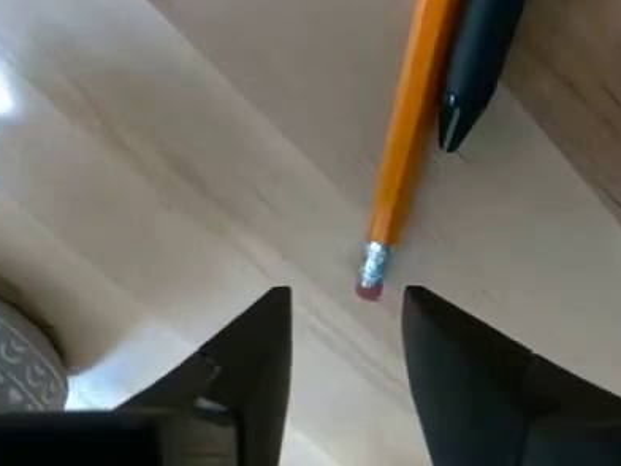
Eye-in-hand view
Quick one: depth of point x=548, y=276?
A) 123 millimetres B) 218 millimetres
A
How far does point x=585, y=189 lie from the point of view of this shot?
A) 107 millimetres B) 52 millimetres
A
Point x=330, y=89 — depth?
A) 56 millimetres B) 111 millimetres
B
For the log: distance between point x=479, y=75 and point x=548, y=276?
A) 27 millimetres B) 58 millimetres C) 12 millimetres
B
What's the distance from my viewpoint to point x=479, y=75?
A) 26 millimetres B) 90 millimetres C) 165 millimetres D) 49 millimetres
B
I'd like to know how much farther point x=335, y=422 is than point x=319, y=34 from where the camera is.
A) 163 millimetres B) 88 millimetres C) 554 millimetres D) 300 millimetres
B
